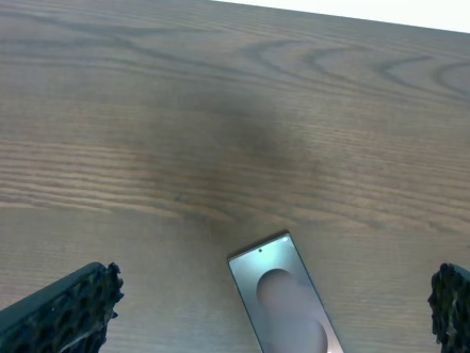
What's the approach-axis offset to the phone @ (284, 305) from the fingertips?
0.187 meters
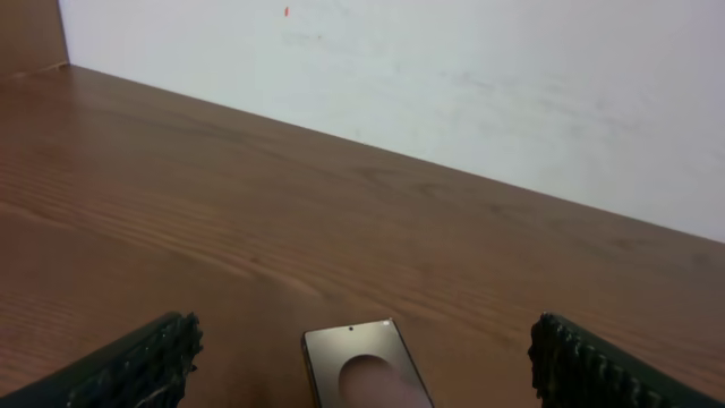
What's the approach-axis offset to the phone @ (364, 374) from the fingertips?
0.108 meters
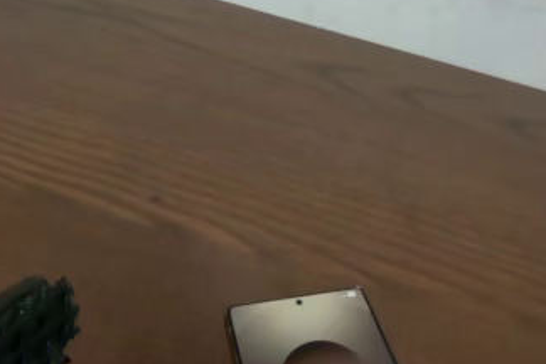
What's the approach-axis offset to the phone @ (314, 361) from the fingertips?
0.113 meters
